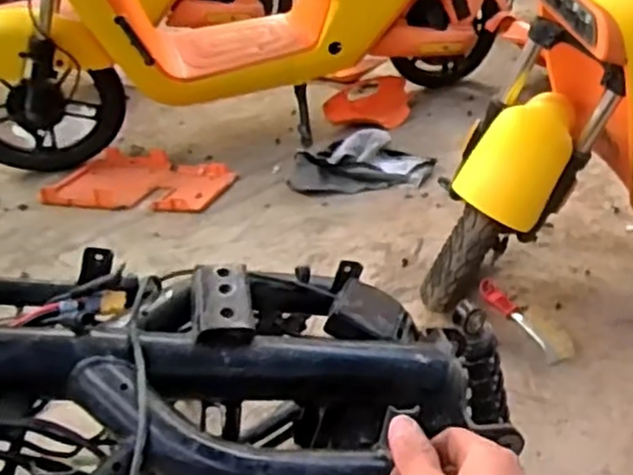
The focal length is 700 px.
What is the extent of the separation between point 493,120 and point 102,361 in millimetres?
740

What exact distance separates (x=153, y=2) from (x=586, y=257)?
152.3 cm

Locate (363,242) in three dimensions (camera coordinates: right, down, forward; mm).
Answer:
(101, 7, 1442)

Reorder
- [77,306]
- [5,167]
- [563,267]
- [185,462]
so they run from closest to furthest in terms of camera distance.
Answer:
[185,462] < [77,306] < [563,267] < [5,167]

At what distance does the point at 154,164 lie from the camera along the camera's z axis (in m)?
1.74

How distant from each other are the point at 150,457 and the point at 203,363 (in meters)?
0.07

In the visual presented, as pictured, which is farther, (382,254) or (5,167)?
(5,167)

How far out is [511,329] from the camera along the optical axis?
1.15 meters

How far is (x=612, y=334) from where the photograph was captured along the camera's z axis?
3.601 ft

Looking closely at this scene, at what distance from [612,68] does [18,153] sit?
1.38 m

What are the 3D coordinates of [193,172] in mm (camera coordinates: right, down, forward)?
(-279, -160, 1731)

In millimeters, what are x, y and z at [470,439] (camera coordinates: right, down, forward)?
(88, 112, 397)

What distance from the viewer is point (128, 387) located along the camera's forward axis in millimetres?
445

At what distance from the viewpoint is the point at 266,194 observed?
1.62m

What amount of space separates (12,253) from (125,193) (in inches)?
10.65

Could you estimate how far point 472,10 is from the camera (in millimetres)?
1881

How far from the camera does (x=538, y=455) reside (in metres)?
0.95

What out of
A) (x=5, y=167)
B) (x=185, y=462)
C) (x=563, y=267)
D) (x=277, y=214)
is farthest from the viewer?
(x=5, y=167)

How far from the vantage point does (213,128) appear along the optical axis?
196.1cm

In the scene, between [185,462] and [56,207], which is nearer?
[185,462]

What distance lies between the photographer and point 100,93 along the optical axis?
5.699 ft

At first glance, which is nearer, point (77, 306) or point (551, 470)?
point (77, 306)

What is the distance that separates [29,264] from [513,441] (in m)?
1.18
